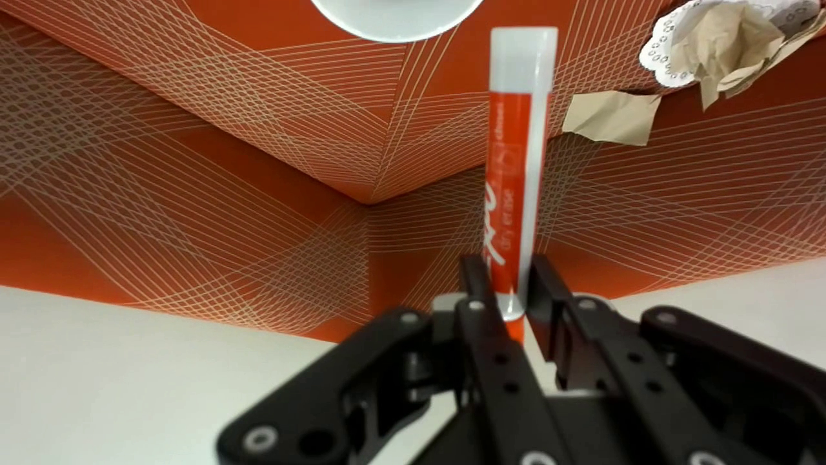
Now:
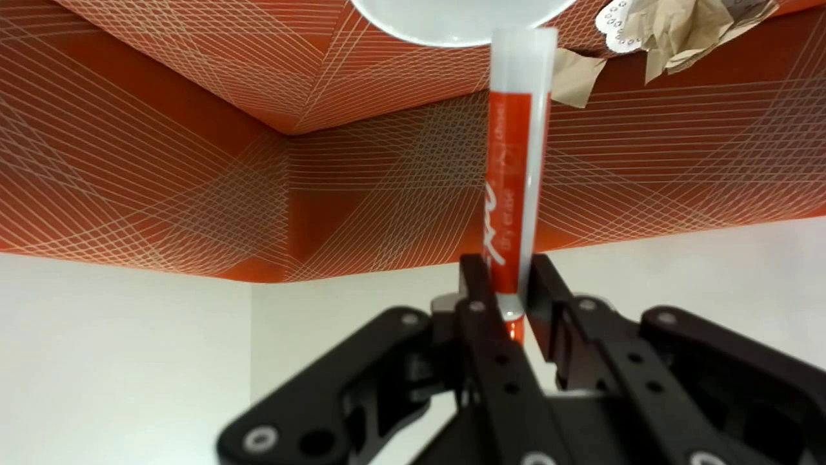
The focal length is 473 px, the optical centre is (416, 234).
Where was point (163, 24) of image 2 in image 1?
[256, 113]
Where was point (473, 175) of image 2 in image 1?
[540, 223]
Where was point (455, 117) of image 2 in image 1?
hidden
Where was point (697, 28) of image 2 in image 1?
[747, 49]
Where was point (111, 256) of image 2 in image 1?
[213, 312]
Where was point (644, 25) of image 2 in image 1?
[689, 55]
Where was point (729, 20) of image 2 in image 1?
[779, 35]
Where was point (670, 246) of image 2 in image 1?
[775, 284]
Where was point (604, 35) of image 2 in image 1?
[652, 72]
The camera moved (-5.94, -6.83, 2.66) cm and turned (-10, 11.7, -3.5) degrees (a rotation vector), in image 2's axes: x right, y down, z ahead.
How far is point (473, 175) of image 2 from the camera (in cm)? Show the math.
Same point in image 1: (540, 223)
Lens distortion: small
With the camera's turn undone = (540, 223) rotated by (10, -11.7, 3.5) degrees = (445, 145)
Disparity in y = 145 - 175 = -30 px
Pixels from centre = 145 - 234 = -89 px
Depth = (focal length × move down - pixels from centre × move ahead) / disparity = (473 × (-6.83) - (-89) × 2.66) / (-30) = (-3230.59 - (-236.74)) / (-30) = -2993.85 / (-30) = 99.8 cm
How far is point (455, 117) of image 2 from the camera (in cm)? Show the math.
Same point in image 1: hidden, so can't triangulate
Depth ≈ 103.8 cm
